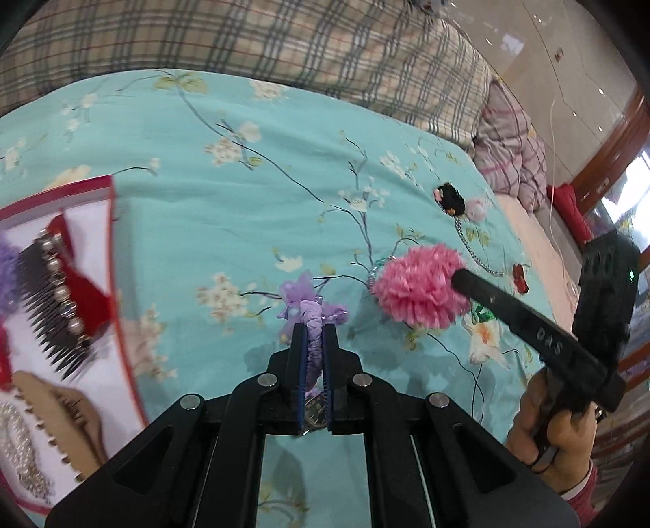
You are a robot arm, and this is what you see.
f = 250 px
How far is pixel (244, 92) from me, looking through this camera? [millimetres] 290mm.
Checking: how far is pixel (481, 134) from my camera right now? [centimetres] 56.2cm.
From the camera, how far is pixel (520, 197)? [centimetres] 78.5cm.
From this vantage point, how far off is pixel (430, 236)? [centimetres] 32.3cm.
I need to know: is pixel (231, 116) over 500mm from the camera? Nope.
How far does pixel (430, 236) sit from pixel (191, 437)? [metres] 0.348m.
